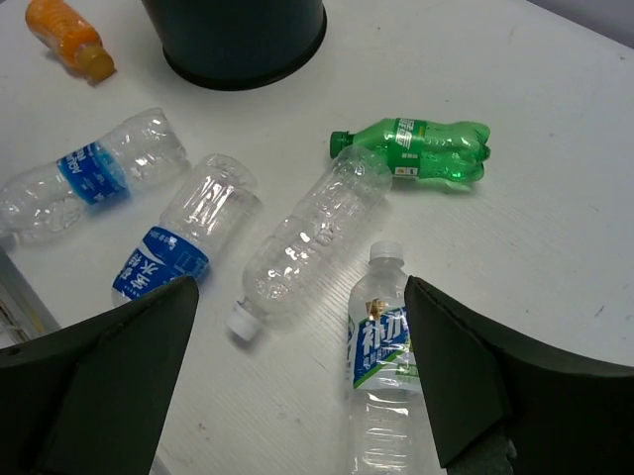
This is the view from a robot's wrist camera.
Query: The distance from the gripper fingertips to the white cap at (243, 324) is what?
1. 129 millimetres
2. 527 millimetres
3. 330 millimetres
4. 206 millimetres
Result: 4.
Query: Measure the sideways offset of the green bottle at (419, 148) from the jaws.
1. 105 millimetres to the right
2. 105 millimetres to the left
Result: 1.
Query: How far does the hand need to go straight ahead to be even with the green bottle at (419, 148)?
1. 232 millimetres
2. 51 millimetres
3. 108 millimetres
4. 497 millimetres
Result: 1.
